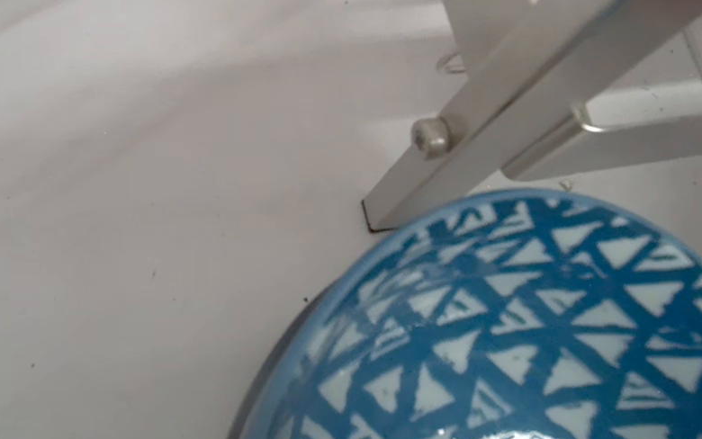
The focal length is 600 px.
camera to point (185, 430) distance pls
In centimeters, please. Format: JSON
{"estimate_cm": 15.9}
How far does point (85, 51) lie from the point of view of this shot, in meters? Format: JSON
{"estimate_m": 0.175}
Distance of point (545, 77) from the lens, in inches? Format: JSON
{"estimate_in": 4.1}
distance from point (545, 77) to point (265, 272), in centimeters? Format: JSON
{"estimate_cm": 9.7}
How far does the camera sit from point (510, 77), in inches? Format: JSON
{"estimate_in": 4.3}
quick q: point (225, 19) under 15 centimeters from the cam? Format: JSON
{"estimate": false}
